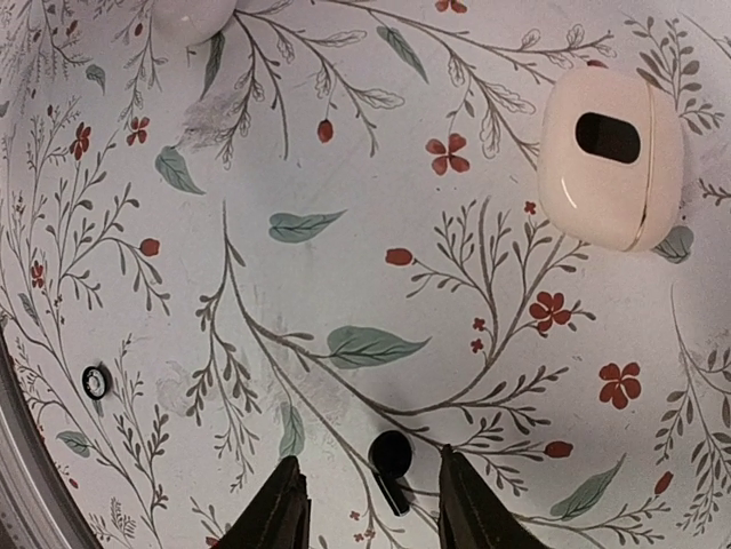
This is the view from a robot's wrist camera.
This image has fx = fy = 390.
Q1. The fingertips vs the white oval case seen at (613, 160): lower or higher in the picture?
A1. Lower

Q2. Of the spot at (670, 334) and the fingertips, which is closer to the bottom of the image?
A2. The fingertips

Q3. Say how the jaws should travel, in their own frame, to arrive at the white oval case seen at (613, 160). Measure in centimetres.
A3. 6.3 centimetres right, 7.7 centimetres up, 2.6 centimetres forward

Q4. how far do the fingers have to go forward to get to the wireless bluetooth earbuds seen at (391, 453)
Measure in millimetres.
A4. 19 millimetres

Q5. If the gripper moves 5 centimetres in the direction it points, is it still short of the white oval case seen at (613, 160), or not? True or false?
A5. False

